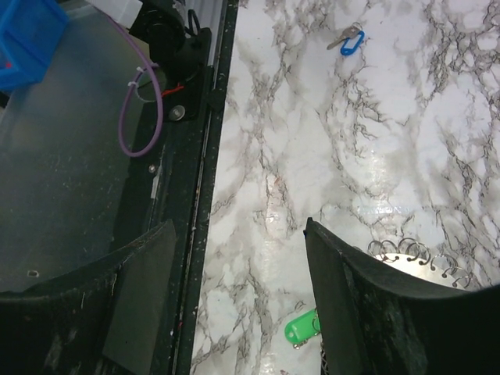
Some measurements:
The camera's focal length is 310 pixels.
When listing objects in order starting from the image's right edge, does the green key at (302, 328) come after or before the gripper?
before
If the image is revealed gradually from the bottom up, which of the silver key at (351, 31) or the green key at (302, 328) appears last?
the silver key
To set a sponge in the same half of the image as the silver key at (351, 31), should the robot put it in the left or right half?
right
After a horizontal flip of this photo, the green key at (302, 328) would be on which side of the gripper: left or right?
left
